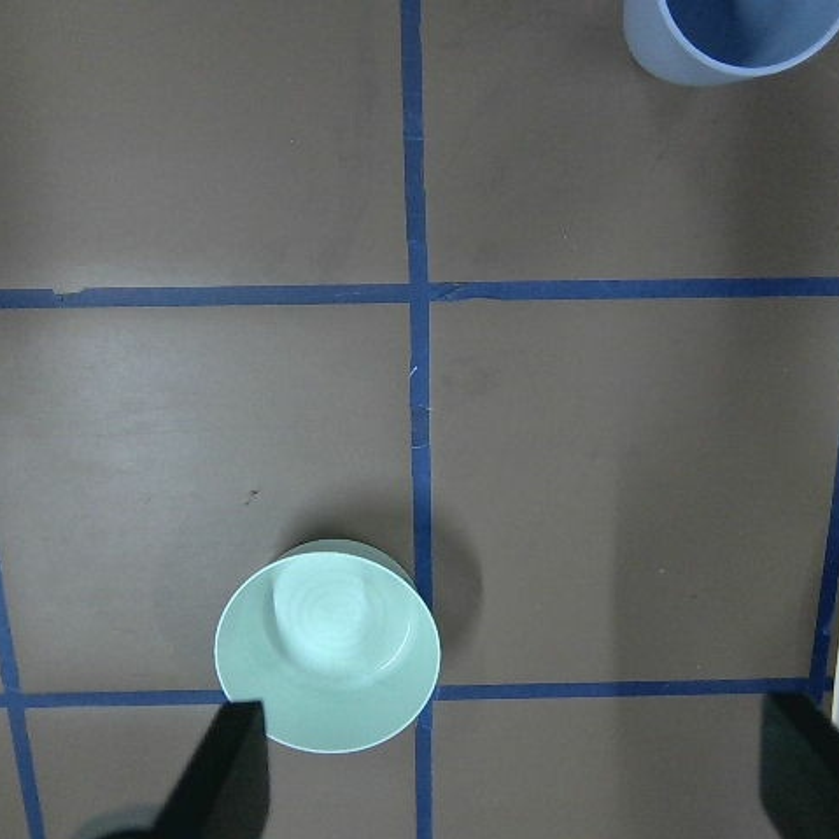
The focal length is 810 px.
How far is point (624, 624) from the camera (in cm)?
47.6
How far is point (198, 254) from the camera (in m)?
0.417
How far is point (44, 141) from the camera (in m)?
0.401
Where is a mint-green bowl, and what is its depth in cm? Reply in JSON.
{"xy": [326, 638], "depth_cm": 47.3}
